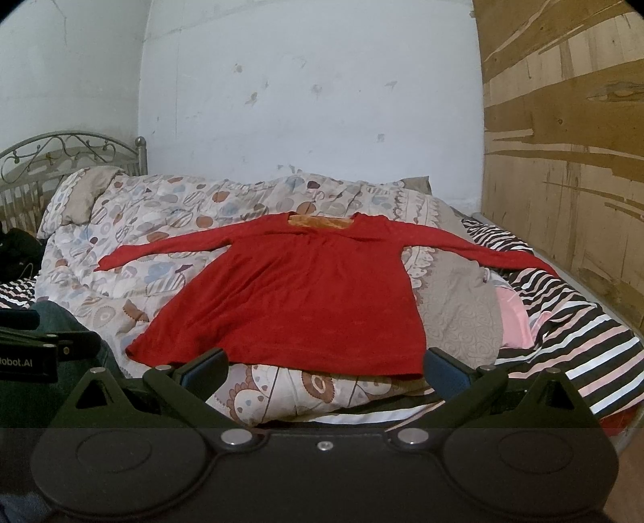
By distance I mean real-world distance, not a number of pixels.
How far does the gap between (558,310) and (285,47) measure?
1.87m

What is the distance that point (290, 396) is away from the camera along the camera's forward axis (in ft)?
0.90

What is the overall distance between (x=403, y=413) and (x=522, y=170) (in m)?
1.15

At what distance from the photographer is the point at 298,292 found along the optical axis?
0.41 meters

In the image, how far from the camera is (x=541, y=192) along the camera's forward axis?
2.773ft

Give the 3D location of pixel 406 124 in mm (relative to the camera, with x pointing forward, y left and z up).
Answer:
(1480, -447, 853)

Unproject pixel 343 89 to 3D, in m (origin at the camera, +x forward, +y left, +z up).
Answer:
(1.463, -0.099, 1.060)

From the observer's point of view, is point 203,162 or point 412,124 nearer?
point 412,124

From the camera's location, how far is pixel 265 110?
62.14 inches

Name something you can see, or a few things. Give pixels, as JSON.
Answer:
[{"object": "striped sheet", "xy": [583, 322]}]

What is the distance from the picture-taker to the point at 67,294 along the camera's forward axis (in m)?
0.47

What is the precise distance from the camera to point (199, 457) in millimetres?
46

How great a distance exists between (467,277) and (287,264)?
309mm

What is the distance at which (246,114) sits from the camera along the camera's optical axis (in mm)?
1604

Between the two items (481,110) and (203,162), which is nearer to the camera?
(481,110)

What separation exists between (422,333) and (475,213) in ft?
5.03

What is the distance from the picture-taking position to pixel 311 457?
0.161 ft

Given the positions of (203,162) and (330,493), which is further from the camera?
(203,162)
